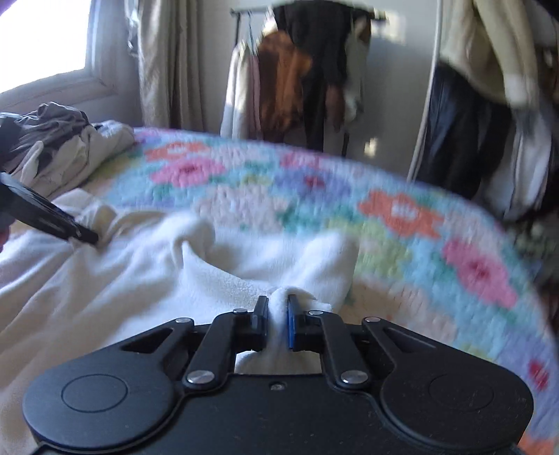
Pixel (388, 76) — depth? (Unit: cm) 89.8 cm
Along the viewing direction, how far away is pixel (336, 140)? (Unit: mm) 921 mm
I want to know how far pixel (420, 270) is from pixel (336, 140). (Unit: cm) 74.4 cm
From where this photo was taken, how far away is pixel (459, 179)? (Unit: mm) 717 mm
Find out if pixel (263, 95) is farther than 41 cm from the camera Yep
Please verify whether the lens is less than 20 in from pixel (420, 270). Yep
